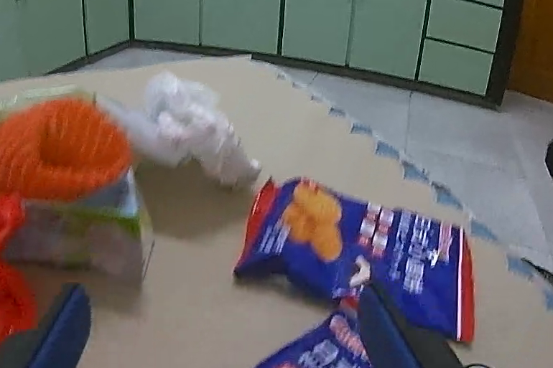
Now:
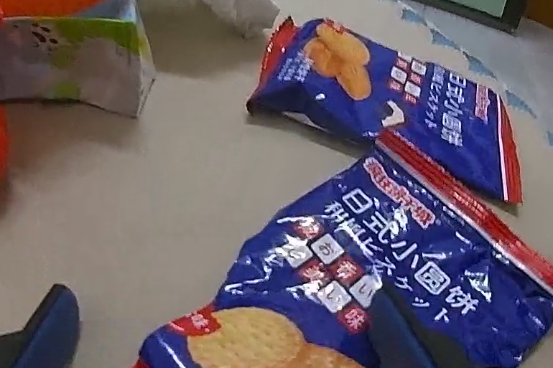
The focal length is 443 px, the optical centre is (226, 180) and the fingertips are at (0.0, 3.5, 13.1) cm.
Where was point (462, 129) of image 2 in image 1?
[424, 273]
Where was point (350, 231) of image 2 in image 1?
out of view
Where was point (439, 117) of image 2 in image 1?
[403, 265]
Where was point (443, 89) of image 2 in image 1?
[408, 235]
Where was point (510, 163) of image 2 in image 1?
[466, 301]
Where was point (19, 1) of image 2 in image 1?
[39, 194]
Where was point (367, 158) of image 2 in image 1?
[334, 316]
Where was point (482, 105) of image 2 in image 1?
[445, 245]
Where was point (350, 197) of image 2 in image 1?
[319, 348]
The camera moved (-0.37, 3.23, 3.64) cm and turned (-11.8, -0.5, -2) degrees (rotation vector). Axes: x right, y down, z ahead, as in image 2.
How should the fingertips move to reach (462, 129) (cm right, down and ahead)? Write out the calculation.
Match in image 1: (424, 273)
Lens distortion: too large to triangulate
Depth by eye: about 17.4 cm
Right of the camera: about 10.4 cm
Down from the camera: about -2.2 cm
From the fingertips = (right, down, depth) - fingertips = (10.4, -2.2, 17.4) - (0.0, 3.5, 13.1) = (10.4, -5.7, 4.3) cm
Would the fingertips close on that exact spot? no
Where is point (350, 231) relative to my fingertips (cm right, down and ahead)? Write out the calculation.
Match in image 1: out of view, so can't triangulate
Depth by eye: about 12.9 cm
Right of the camera = (x - centre x) * depth / focal length = (350 - 226) * 12.9 / 443 = 3.6 cm
Down from the camera = (y - centre y) * depth / focal length = (231 - 180) * 12.9 / 443 = 1.5 cm
From the fingertips = (right, down, depth) - fingertips = (3.6, 1.5, 12.9) - (0.0, 3.5, 13.1) = (3.6, -2.0, -0.2) cm
Would the fingertips close on that exact spot? no
